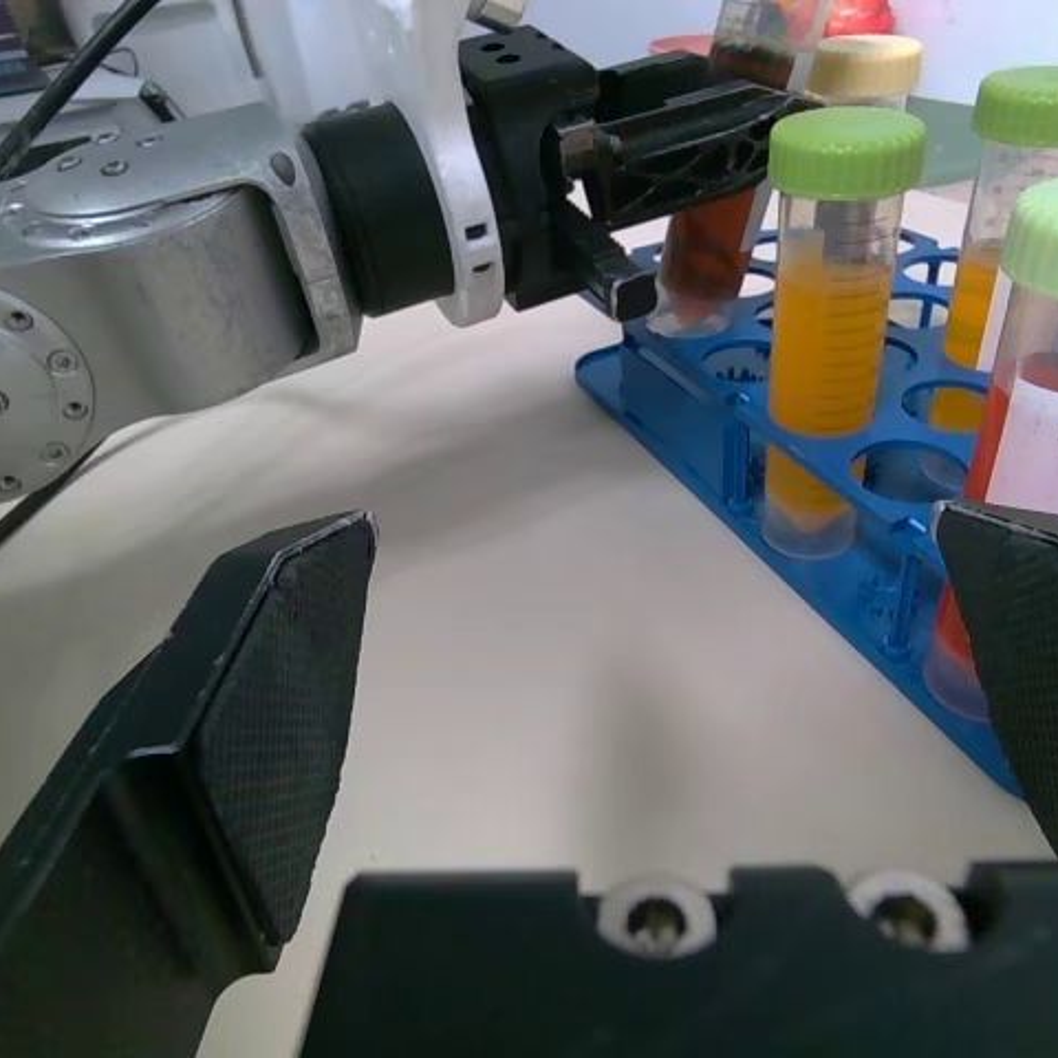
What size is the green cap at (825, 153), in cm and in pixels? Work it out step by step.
Real size ~ 3.2 cm
Opposite edges: (770, 153), (924, 153)
Apparent size = 924 - 770 = 154 px
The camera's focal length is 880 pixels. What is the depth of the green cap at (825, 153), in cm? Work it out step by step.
Depth = focal length * real size / apparent size = 880 * 3.2 / 154 = 18.3 cm
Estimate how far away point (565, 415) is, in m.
0.326
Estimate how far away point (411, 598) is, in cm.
24.7
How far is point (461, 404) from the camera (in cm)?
33.9
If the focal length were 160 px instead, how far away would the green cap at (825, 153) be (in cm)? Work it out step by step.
Depth = focal length * real size / apparent size = 160 * 3.2 / 154 = 3.3 cm
